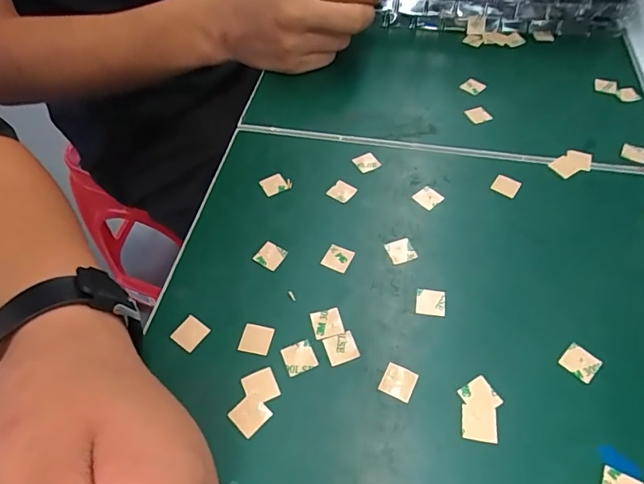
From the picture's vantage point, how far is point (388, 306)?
0.245 meters

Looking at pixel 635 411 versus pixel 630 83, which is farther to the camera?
pixel 630 83

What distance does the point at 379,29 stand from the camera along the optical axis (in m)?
0.410

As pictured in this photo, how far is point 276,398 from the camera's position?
8.56 inches

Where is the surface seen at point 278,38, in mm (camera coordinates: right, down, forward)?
(-32, -151, 335)

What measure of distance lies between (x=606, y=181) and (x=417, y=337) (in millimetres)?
173

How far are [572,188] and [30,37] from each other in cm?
46.2

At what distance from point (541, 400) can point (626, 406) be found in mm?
38

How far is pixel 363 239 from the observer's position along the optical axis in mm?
272

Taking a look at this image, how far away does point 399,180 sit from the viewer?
299 millimetres

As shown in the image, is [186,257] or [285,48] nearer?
[186,257]

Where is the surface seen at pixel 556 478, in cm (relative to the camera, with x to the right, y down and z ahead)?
(10.0, 10.1, 19.4)

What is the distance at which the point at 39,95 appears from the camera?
0.426 m

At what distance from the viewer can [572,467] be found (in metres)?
0.196

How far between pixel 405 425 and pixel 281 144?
207 mm

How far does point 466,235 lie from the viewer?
10.66 inches

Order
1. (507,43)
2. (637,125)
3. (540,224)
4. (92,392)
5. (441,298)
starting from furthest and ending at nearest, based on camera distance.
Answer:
(507,43) → (637,125) → (540,224) → (441,298) → (92,392)

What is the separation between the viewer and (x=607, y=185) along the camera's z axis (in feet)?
0.958

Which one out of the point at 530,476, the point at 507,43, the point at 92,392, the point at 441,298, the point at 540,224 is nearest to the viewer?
the point at 92,392

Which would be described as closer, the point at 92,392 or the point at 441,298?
the point at 92,392

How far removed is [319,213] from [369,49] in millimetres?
202

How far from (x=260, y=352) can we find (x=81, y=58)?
0.331 m

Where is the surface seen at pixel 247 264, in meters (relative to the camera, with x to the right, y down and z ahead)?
(-0.043, 0.013, 0.264)
